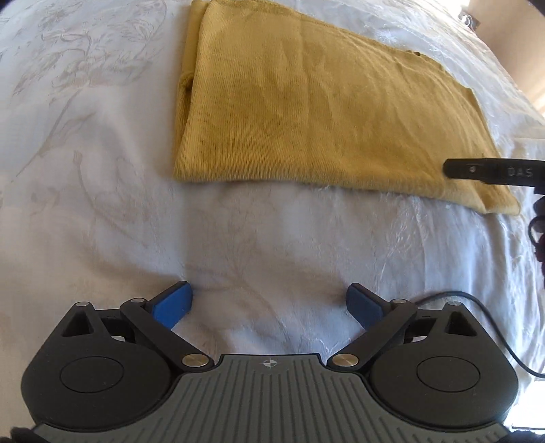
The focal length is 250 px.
measured depth of point (290, 177): 0.138 m
point (60, 251) z distance from camera: 0.096 m
point-to-point distance point (447, 137)–point (290, 177): 0.178 m
